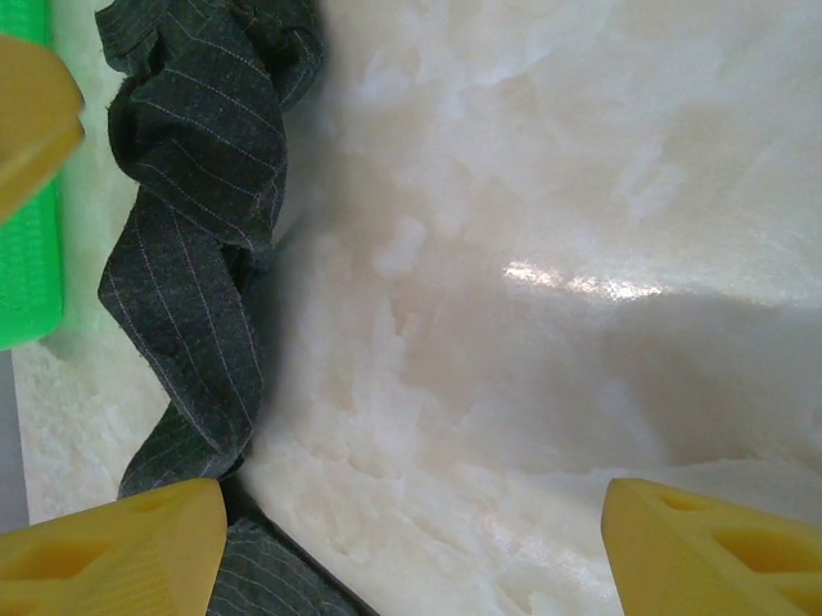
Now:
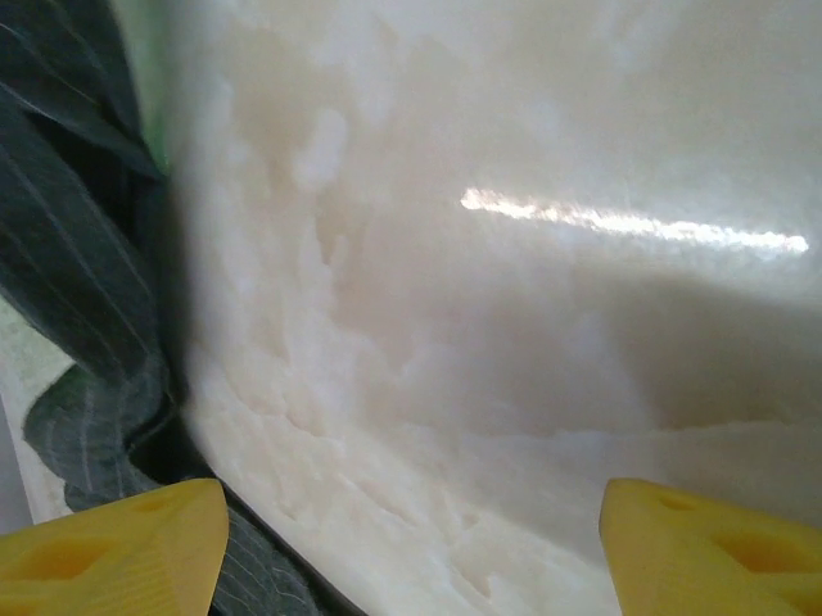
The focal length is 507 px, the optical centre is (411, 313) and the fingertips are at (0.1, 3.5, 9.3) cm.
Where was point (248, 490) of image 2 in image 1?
[300, 530]
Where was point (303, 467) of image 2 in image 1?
[360, 507]
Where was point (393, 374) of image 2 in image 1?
[453, 424]
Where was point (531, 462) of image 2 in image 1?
[569, 495]
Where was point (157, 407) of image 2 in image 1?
[232, 462]
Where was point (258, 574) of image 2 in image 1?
[303, 610]
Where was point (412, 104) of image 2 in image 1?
[481, 220]
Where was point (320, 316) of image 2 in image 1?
[389, 376]
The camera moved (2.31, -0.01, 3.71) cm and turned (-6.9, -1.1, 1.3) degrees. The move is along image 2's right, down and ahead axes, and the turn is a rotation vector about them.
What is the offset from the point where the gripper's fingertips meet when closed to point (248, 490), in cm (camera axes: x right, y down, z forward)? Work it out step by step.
Match in image 1: (300, 530)
Lens distortion: small
With the camera's turn undone = (300, 530) rotated by (6.9, 1.1, -1.3) degrees = (319, 463)
Shift in x = 319 − 248 = 71 px
Pixels from centre = 319 − 411 = -92 px
Depth = (focal length × move right − pixels from centre × move ahead) / shift = (507 × 2.31 − (-92) × 3.71) / 71 = (1171.17 − (-341.32)) / 71 = 1512.49 / 71 = 21.3 cm
Right of the camera = (x − centre x) × depth / focal length = (248 − 411) × 21.3 / 507 = -6.8 cm
Down from the camera = (y − centre y) × depth / focal length = (490 − 313) × 21.3 / 507 = 7.4 cm
From the fingertips = (right, down, depth) − fingertips = (-6.8, 7.4, 21.3) − (0.1, 3.5, 9.3) = (-6.9, 3.9, 12.0) cm
Would the fingertips close on that exact spot? no
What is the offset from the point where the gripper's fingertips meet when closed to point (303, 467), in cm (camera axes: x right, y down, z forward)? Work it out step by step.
Match in image 1: (360, 507)
Lens distortion: small
With the camera's turn undone = (360, 507) rotated by (6.9, 1.1, -1.3) degrees = (375, 440)
Shift in x = 375 − 303 = 72 px
Pixels from centre = 375 − 411 = -36 px
Depth = (focal length × move right − pixels from centre × move ahead) / shift = (507 × 2.31 − (-36) × 3.71) / 72 = (1171.17 − (-133.56)) / 72 = 1304.73 / 72 = 18.1 cm
Right of the camera = (x − centre x) × depth / focal length = (303 − 411) × 18.1 / 507 = -3.9 cm
Down from the camera = (y − centre y) × depth / focal length = (467 − 313) × 18.1 / 507 = 5.5 cm
From the fingertips = (right, down, depth) − fingertips = (-3.9, 5.5, 18.1) − (0.1, 3.5, 9.3) = (-4.0, 2.0, 8.8) cm
Would the fingertips close on that exact spot? no
